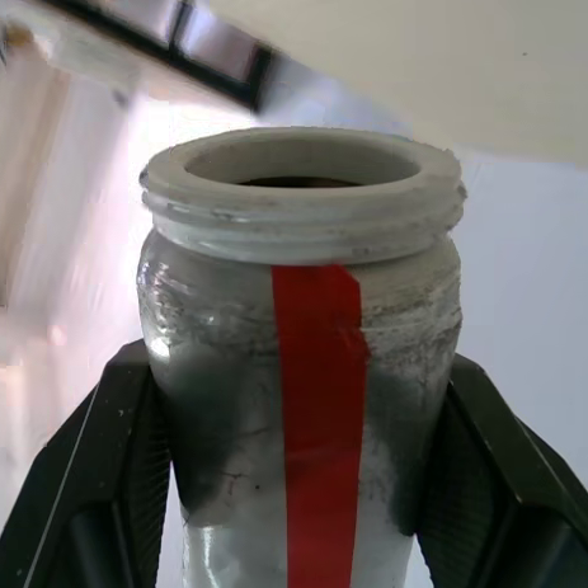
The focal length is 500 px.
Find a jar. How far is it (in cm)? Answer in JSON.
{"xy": [305, 399], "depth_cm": 6.0}
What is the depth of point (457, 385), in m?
0.07
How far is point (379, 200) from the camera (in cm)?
5.5
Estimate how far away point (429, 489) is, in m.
0.08
